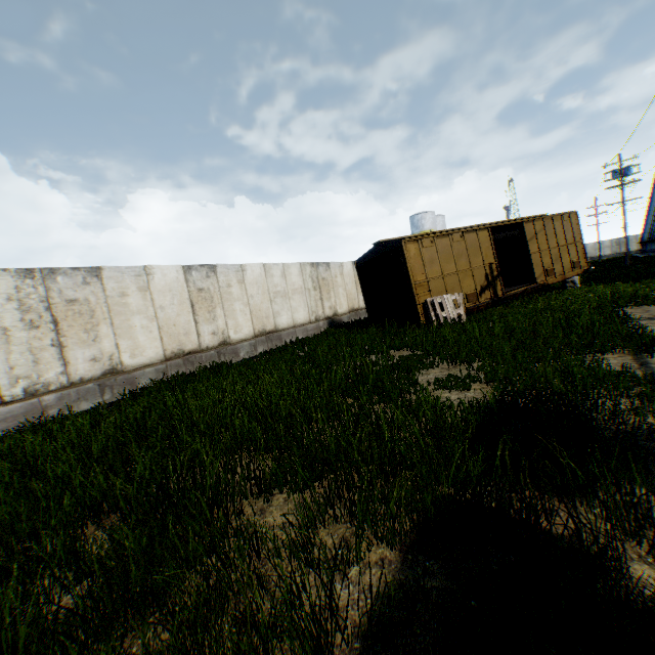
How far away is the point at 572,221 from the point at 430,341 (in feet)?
47.5

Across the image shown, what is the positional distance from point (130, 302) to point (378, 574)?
9626 millimetres

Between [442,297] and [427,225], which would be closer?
[442,297]

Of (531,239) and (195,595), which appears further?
(531,239)

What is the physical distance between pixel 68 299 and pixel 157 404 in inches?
156

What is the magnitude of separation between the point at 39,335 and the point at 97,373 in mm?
1549

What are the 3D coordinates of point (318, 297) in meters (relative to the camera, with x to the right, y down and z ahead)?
(-0.44, -1.54, 16.70)

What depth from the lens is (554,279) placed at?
16.5 metres

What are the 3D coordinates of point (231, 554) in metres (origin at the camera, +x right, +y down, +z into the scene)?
(-0.81, 1.91, 2.76)

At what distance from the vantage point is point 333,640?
1935 millimetres

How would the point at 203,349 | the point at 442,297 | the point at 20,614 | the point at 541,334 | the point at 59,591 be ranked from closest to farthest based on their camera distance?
1. the point at 20,614
2. the point at 59,591
3. the point at 541,334
4. the point at 203,349
5. the point at 442,297

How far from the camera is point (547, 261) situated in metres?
16.4

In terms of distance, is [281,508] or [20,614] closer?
[20,614]

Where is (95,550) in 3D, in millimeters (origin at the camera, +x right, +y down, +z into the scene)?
(-2198, 2111, 3105)

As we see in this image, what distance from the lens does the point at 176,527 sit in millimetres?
3053

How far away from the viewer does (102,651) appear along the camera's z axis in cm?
185

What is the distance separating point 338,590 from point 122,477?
2.95 meters

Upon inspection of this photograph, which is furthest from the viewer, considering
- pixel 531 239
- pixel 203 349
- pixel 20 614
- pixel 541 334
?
pixel 531 239

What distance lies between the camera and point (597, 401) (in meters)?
4.05

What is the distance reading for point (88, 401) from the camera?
838 cm

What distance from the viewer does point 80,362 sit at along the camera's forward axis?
27.3 ft

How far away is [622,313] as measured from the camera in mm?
8367

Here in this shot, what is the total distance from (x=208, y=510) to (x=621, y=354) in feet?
24.5
